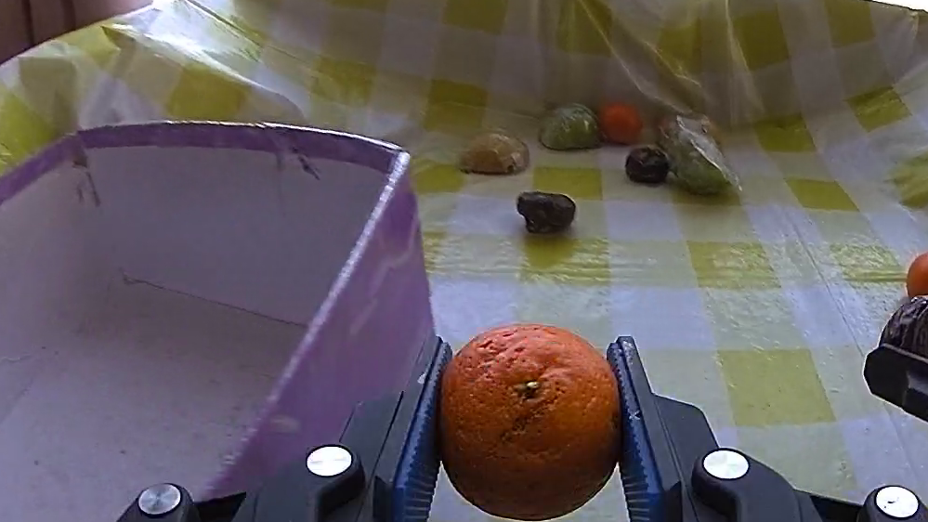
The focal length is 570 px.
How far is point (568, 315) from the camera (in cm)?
33.0
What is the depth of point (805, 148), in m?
0.54
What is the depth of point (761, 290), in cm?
34.9
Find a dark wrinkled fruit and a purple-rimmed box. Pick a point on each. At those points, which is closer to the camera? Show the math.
Dark wrinkled fruit: pixel (546, 213), depth ~ 39.6 cm
Purple-rimmed box: pixel (159, 301), depth ~ 31.8 cm
Depths: 31.8 < 39.6
Answer: purple-rimmed box
